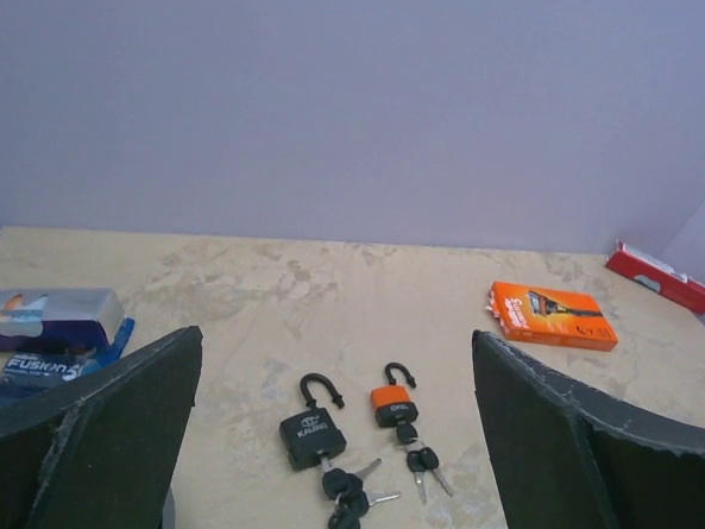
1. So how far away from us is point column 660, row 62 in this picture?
65.2 centimetres
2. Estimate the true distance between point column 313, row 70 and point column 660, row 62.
49.9 centimetres
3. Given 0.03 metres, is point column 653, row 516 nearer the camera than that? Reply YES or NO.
NO
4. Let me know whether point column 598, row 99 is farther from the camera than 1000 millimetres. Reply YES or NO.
NO
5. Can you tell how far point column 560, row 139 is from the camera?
71.3 centimetres
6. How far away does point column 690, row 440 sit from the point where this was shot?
6.7 centimetres
